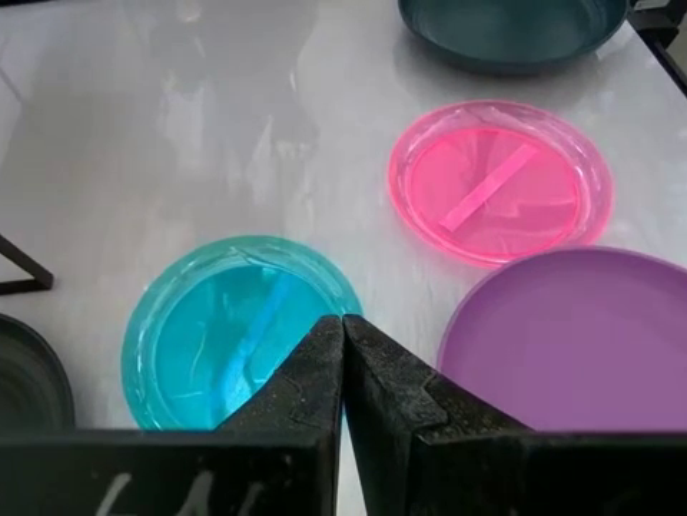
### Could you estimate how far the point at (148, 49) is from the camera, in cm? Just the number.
46.2

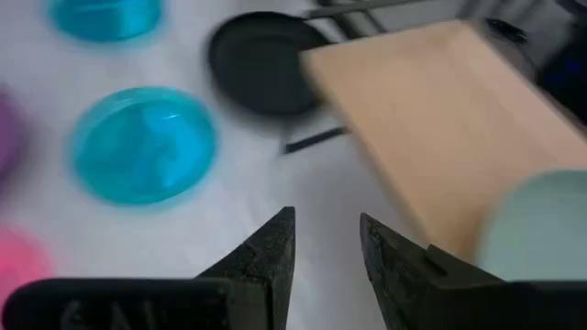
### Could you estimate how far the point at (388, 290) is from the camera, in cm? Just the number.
8.0

